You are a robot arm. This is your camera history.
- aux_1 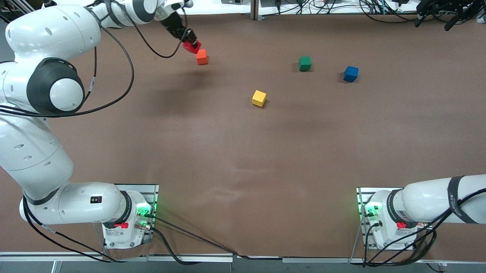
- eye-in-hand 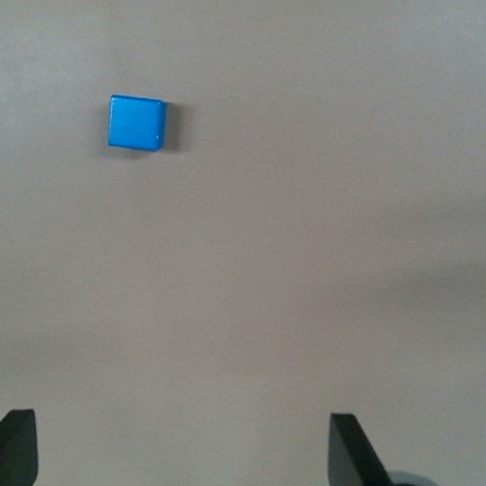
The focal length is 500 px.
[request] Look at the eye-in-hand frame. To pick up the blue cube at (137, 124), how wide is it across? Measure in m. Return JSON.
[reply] {"result_m": 0.055}
